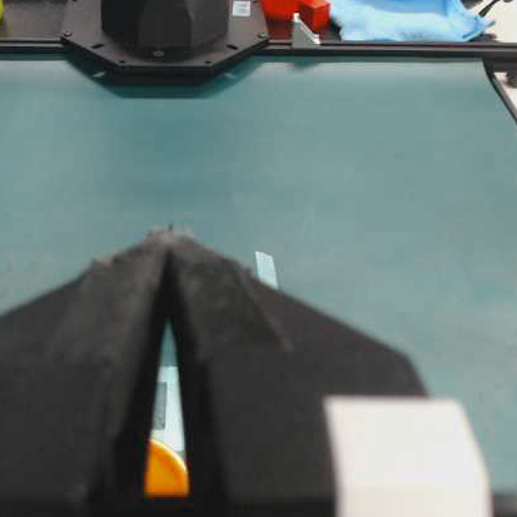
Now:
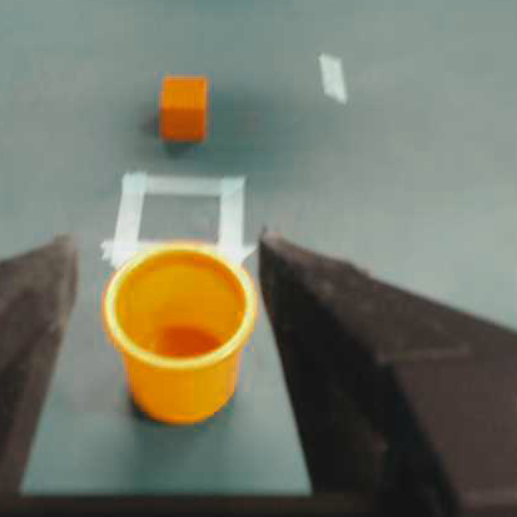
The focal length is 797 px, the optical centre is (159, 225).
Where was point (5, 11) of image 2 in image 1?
out of view
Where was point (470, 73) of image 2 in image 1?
[385, 265]
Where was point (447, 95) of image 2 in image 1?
[366, 285]
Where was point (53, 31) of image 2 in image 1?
[19, 222]
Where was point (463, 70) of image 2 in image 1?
[380, 263]
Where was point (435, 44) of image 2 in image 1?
[355, 239]
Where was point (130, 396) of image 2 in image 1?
out of view
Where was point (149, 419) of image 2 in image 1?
out of view
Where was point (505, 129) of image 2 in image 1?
[416, 317]
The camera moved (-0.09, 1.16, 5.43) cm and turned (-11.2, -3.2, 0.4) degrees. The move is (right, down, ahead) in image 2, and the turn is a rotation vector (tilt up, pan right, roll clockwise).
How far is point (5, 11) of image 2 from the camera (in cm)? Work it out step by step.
Match in image 1: out of view, so can't triangulate
Depth by eye ~ 53.9 cm
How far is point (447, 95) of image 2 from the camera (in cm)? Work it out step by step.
Match in image 1: (366, 285)
Lens distortion: small
With the camera's turn undone = (366, 285) rotated by (11.2, 3.2, -0.4) degrees = (415, 127)
Shift in x = 415 - 447 = -32 px
Pixels from centre = 415 - 159 = 256 px
Depth = (focal length * move right - pixels from centre * move ahead) / shift = (797 * (-0.09) - 256 * 5.43) / (-32) = (-71.73 - 1390.08) / (-32) = -1461.81 / (-32) = 45.7 cm
